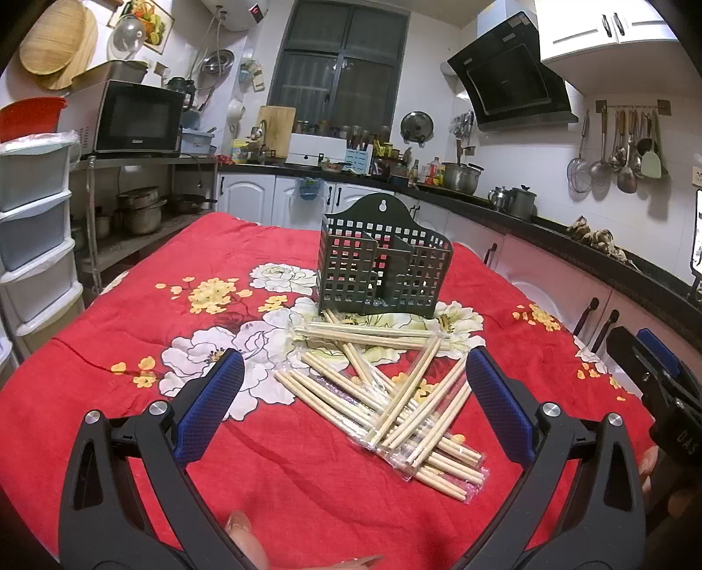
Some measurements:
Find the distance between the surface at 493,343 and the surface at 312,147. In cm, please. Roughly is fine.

Around 223 cm.

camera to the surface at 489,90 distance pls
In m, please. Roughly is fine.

It's 1.21 m away.

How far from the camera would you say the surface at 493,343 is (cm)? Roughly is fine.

34 cm or so.

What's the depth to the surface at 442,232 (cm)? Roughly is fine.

I'd say 110 cm.

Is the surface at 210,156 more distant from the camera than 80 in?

no

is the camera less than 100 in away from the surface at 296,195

yes

